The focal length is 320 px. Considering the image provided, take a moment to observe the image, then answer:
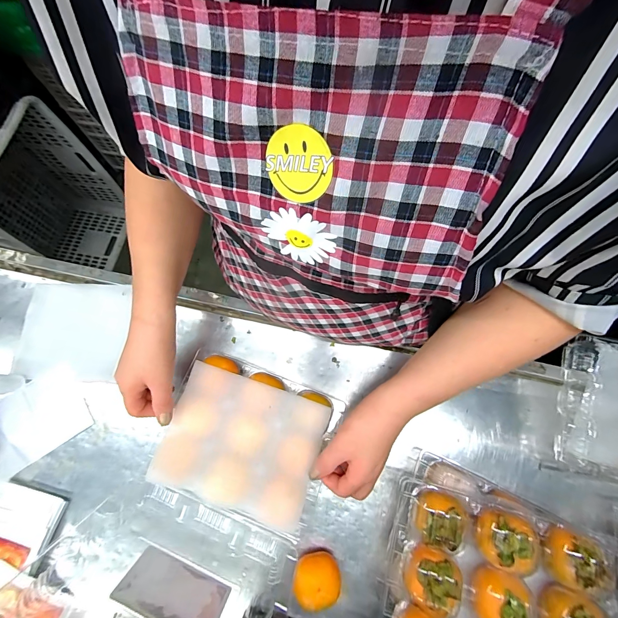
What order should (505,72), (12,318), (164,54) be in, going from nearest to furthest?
(505,72) < (164,54) < (12,318)

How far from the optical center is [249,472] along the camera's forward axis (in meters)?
0.384

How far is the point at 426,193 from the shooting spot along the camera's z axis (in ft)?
0.526

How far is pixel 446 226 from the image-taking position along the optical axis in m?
0.167

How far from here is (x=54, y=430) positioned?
447 millimetres

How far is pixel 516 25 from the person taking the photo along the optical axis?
0.371 feet

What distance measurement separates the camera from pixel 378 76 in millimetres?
138

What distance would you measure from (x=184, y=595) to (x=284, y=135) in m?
0.411

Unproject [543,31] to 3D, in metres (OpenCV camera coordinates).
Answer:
(0.081, -0.096, 0.110)

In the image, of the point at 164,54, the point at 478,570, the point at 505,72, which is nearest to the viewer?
the point at 505,72

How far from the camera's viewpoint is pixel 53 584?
0.391 m

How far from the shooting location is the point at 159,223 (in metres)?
0.354

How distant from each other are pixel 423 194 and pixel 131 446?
483mm

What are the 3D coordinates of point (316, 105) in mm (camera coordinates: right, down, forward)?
(3, -97, 152)

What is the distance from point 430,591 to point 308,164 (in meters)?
0.393

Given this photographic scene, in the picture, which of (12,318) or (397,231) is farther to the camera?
(12,318)

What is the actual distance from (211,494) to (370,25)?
0.443 meters

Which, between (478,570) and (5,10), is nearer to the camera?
(478,570)

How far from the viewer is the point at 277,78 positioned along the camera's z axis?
5.72 inches

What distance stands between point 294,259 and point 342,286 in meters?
0.082

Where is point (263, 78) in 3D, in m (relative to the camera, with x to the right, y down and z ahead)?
(-0.021, -0.108, 0.148)

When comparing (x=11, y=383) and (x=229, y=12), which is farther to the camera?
(x=11, y=383)

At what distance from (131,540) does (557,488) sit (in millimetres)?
556
